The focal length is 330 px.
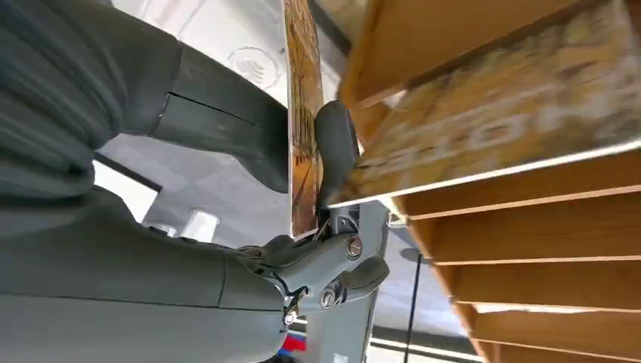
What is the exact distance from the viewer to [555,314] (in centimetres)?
15.0

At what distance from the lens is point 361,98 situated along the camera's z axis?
126 millimetres

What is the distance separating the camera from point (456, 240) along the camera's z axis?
151 millimetres

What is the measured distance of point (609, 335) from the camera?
0.133 meters

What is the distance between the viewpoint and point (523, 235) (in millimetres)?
132

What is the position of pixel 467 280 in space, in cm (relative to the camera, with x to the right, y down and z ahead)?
(7.3, 4.8, 16.2)

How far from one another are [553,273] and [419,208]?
0.210 ft

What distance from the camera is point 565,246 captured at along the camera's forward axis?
4.70 inches

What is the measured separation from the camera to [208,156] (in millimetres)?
1952

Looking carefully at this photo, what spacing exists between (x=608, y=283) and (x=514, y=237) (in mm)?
35

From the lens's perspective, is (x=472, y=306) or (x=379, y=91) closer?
(x=379, y=91)

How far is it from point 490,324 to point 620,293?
61 millimetres

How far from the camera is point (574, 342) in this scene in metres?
0.139

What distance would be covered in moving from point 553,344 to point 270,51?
187 millimetres

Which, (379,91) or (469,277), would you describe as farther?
(469,277)

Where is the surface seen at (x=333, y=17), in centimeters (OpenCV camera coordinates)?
(0.6, -8.4, 16.5)

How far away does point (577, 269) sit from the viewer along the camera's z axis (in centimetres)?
13.4

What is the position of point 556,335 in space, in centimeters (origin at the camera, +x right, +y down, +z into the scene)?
(10.5, 6.8, 14.4)

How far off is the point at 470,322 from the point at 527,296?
1.55 inches

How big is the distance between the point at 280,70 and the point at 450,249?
0.122 metres
